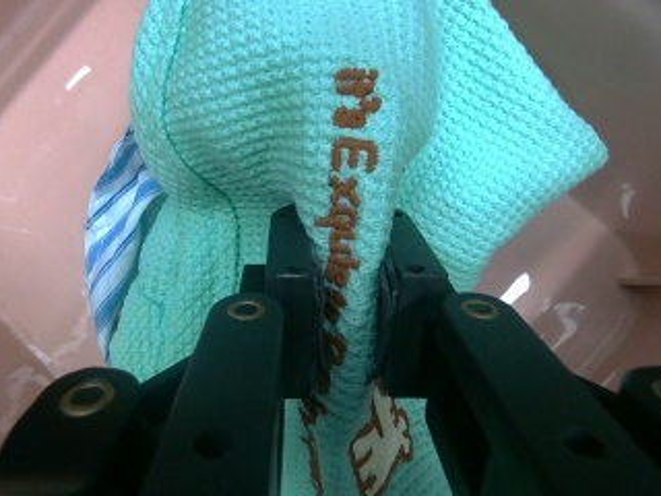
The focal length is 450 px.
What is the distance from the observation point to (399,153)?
90 mm

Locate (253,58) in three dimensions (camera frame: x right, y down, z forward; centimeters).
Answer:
(-1.5, -3.8, 8.8)

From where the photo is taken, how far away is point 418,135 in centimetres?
9.6

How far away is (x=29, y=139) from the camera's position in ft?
0.560

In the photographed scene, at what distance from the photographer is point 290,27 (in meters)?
0.086

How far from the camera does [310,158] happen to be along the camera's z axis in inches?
3.47

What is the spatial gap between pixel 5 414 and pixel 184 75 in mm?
136

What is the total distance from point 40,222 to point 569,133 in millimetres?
181

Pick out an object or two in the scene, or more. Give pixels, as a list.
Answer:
- blue-striped fabric (118, 234)

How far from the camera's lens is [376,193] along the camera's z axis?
3.47 inches

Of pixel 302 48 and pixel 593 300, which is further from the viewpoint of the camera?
pixel 593 300

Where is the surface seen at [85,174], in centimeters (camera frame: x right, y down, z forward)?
(-9.6, -2.9, 16.9)

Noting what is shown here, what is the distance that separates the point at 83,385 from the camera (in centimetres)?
6.0

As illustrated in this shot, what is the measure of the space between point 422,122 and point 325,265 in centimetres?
3.7

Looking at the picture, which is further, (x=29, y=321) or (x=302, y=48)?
(x=29, y=321)

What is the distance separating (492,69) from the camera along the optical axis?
0.100m

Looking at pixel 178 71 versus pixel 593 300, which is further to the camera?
pixel 593 300

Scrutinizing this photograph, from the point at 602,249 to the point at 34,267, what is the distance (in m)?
0.211
